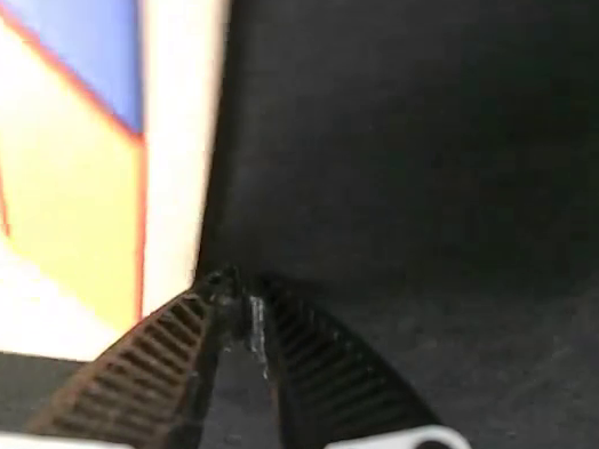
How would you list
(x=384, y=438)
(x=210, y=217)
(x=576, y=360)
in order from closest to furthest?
(x=384, y=438) < (x=210, y=217) < (x=576, y=360)

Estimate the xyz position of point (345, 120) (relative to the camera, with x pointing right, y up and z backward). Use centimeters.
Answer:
(0.8, 1.8, -9.2)

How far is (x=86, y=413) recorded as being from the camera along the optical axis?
86 millimetres

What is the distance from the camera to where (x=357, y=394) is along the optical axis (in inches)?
3.67

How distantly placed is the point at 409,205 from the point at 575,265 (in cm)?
3.9

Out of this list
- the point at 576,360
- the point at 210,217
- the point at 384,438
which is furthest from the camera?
the point at 576,360

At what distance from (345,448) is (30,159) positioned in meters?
0.074

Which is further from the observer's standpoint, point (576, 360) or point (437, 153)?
point (576, 360)

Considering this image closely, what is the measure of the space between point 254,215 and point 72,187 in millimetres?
35

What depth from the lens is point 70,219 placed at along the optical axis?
0.337 ft

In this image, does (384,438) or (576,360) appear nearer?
(384,438)

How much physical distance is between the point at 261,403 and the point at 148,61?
9.8cm

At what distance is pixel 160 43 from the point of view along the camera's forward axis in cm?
8.0

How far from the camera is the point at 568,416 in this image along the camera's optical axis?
0.145m

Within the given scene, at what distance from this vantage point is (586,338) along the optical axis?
12.6 cm

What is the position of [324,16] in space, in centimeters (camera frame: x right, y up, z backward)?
(0.4, 3.3, -8.1)

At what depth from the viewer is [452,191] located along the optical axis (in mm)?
101

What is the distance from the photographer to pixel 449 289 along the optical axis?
11.6 cm

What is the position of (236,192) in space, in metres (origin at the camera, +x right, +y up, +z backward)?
(-0.012, 0.006, -0.100)

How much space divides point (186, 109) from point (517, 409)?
0.117 metres

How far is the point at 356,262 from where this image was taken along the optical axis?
0.111 metres

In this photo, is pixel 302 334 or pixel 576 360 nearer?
pixel 302 334
